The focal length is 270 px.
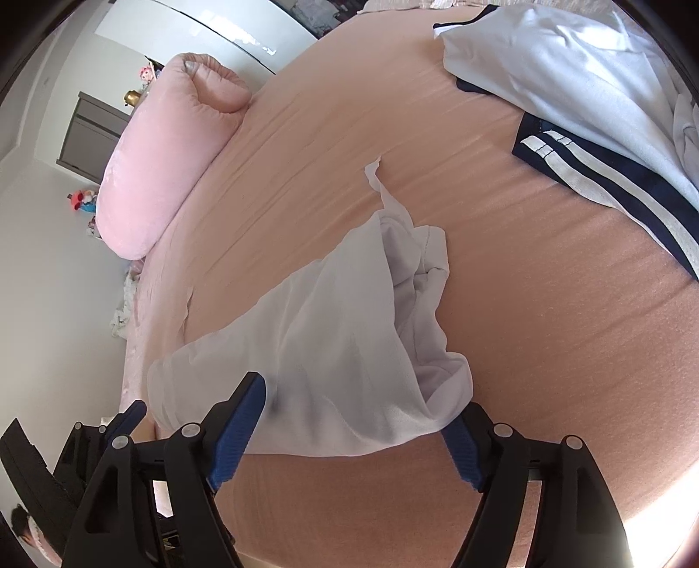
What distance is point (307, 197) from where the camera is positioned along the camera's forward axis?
0.232 meters

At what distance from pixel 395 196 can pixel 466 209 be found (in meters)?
0.052

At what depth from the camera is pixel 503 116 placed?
129 mm

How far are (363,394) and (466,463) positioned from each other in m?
0.042

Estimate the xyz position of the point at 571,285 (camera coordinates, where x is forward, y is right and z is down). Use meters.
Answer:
(0.088, 0.098, -0.008)

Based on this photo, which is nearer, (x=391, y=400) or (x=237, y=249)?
(x=391, y=400)

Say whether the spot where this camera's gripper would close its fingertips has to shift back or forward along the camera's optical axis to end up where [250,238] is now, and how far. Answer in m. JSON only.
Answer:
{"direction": "forward", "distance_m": 0.151}

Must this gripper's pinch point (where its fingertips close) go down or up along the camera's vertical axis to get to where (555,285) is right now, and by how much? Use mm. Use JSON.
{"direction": "up", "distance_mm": 44}

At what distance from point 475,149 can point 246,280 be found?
23.0cm

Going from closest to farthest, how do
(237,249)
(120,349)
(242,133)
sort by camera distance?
(237,249) < (242,133) < (120,349)

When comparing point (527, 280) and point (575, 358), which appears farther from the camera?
point (527, 280)

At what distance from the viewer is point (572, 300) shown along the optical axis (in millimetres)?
87

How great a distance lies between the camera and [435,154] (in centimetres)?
15.7

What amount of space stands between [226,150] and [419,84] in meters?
0.620

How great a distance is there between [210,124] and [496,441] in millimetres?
861

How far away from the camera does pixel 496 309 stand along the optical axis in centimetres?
10.9

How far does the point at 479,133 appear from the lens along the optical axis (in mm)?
139

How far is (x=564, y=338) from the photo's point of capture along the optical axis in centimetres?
8.5

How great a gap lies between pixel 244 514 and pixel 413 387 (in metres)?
0.205

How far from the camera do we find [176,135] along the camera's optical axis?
533mm

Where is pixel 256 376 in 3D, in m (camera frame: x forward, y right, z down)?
(0.106, -0.039, 0.031)

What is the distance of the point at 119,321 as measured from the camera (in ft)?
4.740

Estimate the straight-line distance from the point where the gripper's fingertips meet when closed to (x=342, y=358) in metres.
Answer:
0.037

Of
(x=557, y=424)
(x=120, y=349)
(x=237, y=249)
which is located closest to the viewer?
(x=557, y=424)

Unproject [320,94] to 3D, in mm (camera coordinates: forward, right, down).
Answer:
(331, -46, -332)

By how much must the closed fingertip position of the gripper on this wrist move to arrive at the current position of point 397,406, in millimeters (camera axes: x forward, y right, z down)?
(-50, 14, -4)
